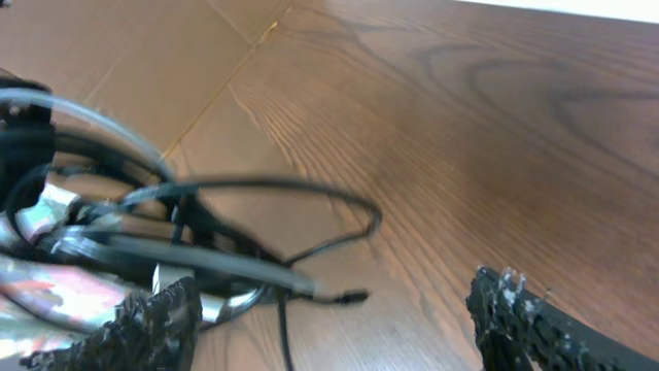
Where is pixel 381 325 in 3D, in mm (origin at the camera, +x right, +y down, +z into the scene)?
(56, 143, 337)

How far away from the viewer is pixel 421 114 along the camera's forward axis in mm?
432

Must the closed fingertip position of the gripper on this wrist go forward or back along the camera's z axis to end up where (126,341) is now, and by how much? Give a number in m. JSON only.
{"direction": "back", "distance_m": 0.028}

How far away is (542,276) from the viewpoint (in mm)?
275

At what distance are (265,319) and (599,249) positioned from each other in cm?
36.3

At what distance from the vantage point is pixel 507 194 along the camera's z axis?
322mm

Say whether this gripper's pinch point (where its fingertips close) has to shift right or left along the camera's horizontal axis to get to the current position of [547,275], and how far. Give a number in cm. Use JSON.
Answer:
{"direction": "right", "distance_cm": 18.3}

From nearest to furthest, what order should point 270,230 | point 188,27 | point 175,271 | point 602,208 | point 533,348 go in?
point 533,348, point 175,271, point 602,208, point 270,230, point 188,27

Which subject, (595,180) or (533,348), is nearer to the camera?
(533,348)

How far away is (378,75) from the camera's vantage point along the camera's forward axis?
20.51 inches

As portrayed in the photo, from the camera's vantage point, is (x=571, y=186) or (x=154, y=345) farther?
(x=571, y=186)

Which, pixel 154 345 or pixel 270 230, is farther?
pixel 270 230

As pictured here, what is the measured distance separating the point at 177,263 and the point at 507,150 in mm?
320

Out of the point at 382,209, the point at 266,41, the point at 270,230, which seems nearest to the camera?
the point at 382,209

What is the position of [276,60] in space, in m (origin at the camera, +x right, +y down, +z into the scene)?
(-0.114, -0.283, 0.763)

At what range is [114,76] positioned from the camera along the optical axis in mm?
768

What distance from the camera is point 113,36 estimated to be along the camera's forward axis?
0.729m

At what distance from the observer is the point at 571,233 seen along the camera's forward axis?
0.907 ft

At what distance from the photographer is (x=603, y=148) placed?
29.1 cm

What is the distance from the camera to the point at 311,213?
47.0 cm

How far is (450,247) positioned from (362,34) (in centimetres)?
43.2

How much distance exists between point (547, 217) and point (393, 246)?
0.487 ft

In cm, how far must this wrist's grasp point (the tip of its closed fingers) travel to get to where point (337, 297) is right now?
30.4

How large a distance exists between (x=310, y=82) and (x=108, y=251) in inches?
19.91

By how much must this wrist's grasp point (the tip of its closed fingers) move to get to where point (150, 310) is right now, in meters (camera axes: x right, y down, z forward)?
(-0.040, -0.006, -0.019)

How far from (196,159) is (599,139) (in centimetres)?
73.2

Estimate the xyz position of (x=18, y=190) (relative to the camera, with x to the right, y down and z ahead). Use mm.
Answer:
(-161, 3, 173)
